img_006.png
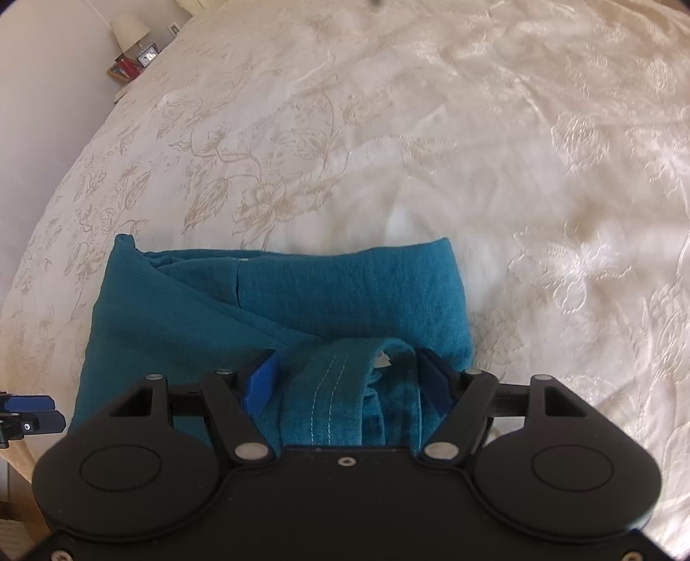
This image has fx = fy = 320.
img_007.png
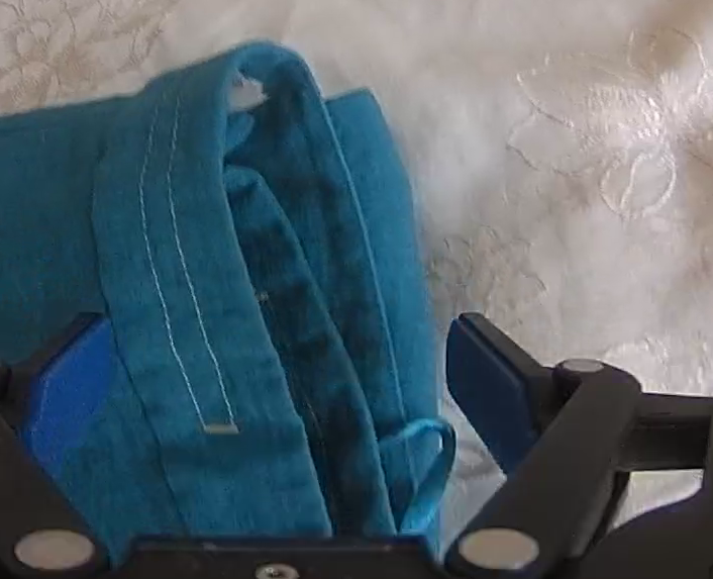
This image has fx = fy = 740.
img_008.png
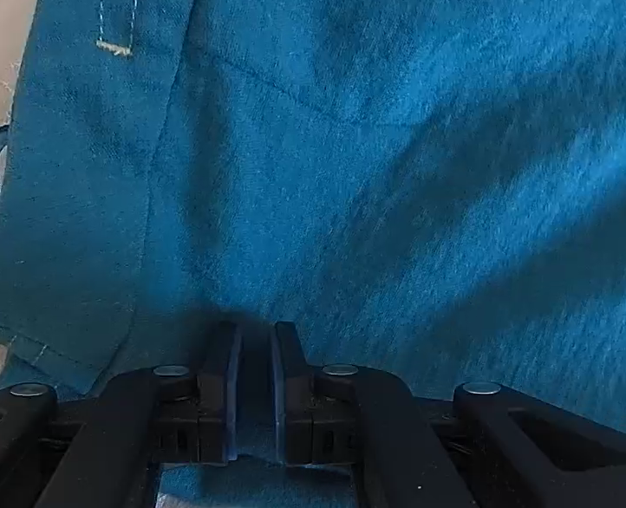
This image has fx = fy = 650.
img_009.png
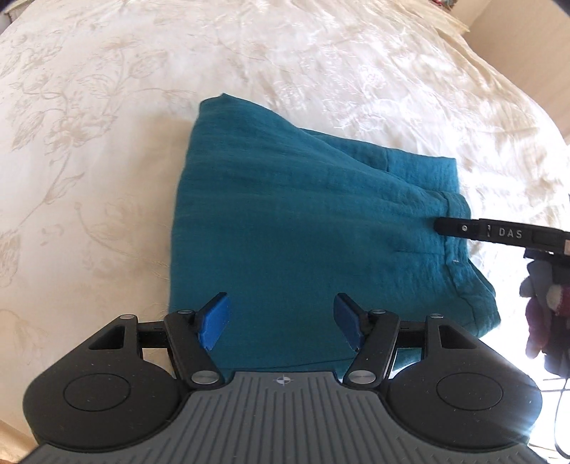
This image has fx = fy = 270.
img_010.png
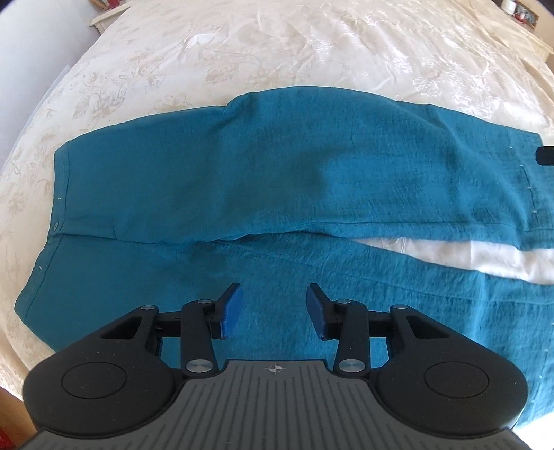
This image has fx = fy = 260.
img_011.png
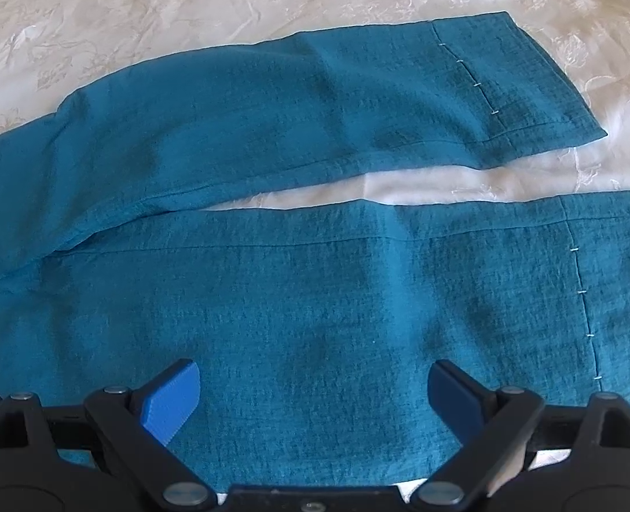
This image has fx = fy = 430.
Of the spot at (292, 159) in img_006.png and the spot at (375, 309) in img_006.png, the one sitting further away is the spot at (292, 159) in img_006.png.
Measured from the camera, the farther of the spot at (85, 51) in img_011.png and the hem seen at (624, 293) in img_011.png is the spot at (85, 51) in img_011.png.
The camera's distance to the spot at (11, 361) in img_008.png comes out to 141 millimeters.
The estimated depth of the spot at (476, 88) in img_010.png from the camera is 341 millimeters.
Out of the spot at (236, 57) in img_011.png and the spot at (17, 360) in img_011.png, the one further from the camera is the spot at (236, 57) in img_011.png.
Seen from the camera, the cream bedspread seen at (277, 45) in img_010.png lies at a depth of 394 millimeters.
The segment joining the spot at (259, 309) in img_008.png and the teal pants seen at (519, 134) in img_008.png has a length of 73 millimeters.
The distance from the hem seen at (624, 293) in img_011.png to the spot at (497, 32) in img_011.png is 345 millimeters.
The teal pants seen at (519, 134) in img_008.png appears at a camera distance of 148 millimeters.
